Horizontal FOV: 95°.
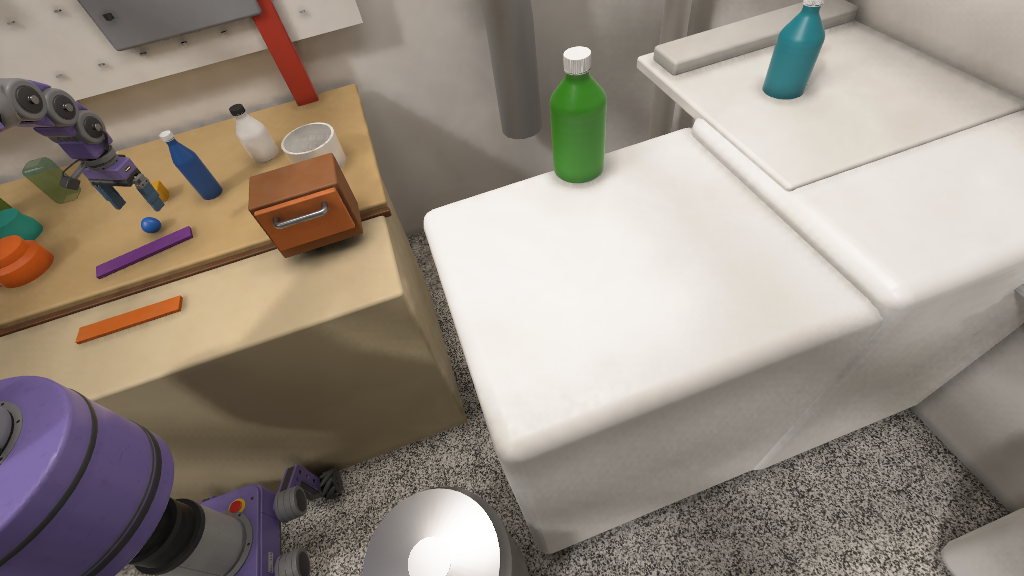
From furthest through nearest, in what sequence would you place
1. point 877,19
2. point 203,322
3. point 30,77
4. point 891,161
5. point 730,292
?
point 30,77
point 877,19
point 203,322
point 891,161
point 730,292

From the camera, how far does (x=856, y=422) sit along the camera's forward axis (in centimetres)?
149.8

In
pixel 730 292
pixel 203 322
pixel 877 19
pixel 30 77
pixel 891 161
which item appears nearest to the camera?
pixel 730 292

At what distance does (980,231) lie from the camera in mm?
885

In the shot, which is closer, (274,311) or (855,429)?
(274,311)

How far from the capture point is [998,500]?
4.797 ft

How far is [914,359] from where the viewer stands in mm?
1129

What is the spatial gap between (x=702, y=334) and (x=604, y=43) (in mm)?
1691

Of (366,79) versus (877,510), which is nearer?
(877,510)

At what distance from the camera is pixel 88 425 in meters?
0.813

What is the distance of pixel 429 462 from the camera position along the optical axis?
1756mm

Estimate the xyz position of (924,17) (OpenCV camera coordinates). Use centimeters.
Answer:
(107.2, -70.3, 121.8)

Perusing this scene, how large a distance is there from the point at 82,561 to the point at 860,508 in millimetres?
1983

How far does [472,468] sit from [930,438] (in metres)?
1.582

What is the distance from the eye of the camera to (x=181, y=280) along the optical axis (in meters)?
1.306

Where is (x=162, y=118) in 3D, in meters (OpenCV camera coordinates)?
(-1.296, -0.628, 1.738)

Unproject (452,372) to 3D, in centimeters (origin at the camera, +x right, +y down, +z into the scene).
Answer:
(-24.3, 34.6, 191.9)

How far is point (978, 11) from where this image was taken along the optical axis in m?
1.107

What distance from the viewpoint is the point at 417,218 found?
2463 millimetres

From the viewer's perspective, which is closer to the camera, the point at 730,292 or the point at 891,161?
the point at 730,292

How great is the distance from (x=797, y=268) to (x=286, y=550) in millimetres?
1793

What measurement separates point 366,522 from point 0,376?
1.088 meters

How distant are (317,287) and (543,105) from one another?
1470 millimetres
